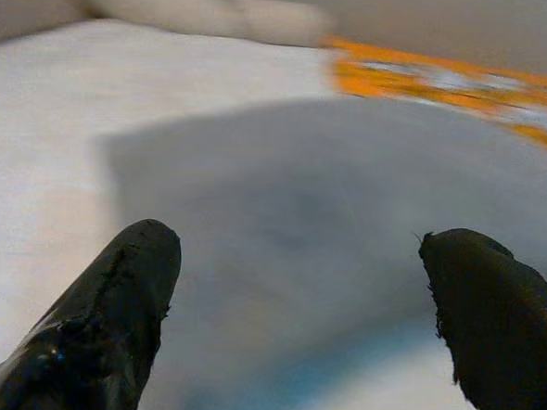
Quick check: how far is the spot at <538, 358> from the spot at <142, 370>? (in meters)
0.070 meters
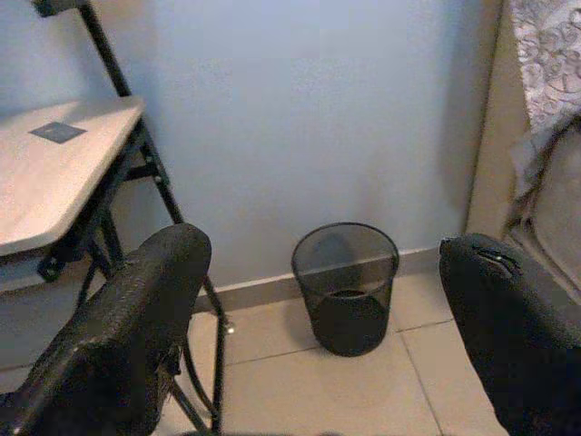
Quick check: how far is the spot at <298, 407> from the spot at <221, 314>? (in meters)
0.339 meters
